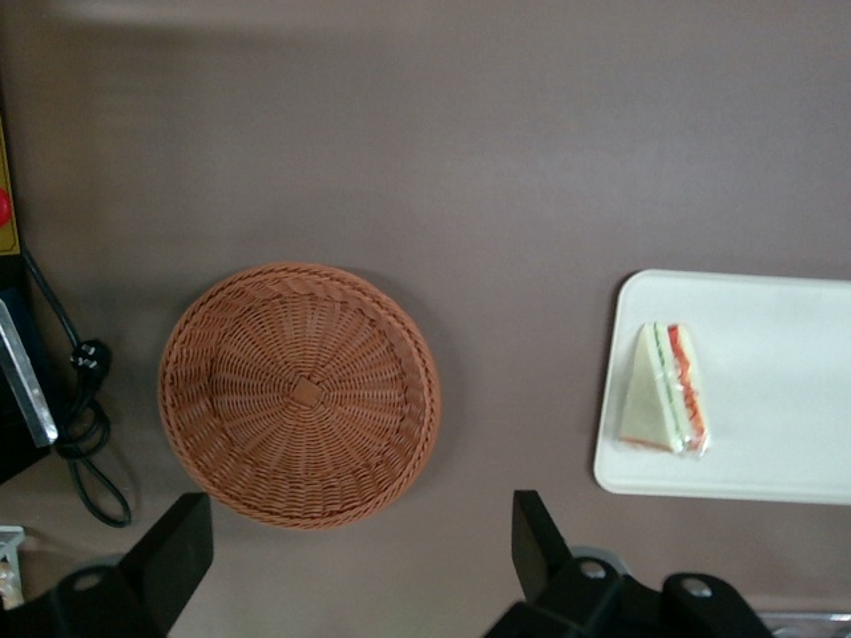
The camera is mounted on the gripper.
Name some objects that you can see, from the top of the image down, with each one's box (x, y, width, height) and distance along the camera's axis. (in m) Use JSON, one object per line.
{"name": "black coiled cable", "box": [21, 247, 111, 281], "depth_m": 0.596}
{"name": "brown wicker basket", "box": [160, 263, 280, 266], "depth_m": 0.574}
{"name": "white rectangular tray", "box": [594, 270, 257, 234], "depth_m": 0.583}
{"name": "wrapped sandwich", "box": [620, 323, 90, 133], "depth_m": 0.520}

